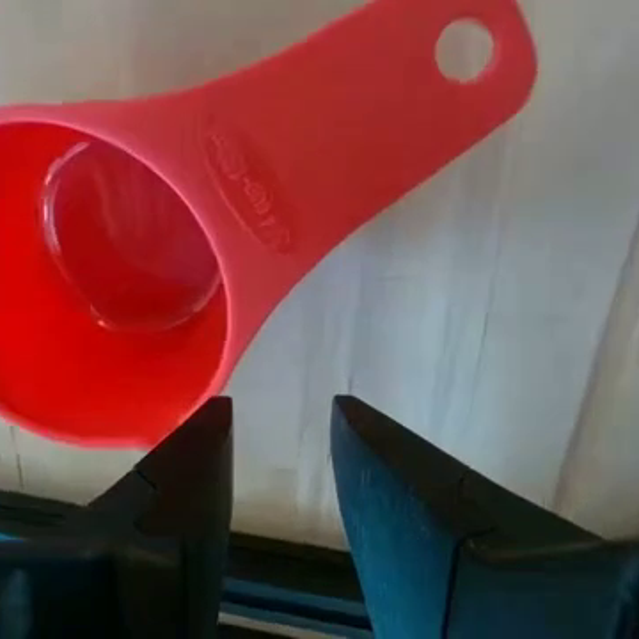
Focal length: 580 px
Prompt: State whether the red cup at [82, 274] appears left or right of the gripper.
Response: Left.

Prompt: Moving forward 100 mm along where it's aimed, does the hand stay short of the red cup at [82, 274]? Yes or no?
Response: No.

